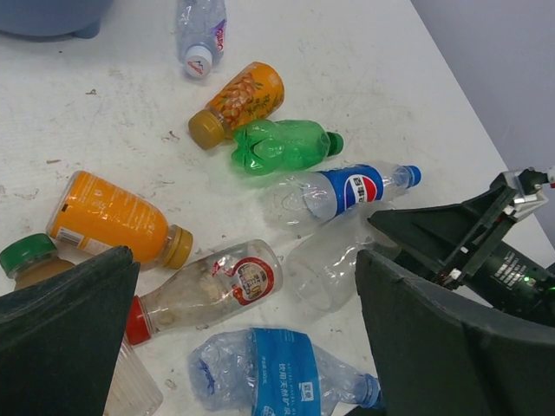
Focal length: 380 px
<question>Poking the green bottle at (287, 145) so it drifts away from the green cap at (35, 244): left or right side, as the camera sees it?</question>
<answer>Left</answer>
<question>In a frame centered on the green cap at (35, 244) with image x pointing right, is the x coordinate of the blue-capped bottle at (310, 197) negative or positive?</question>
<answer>Positive</answer>
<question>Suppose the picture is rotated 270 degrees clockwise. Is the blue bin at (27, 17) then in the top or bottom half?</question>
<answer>Bottom</answer>
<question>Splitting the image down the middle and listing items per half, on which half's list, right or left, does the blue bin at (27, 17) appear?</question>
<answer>Left</answer>
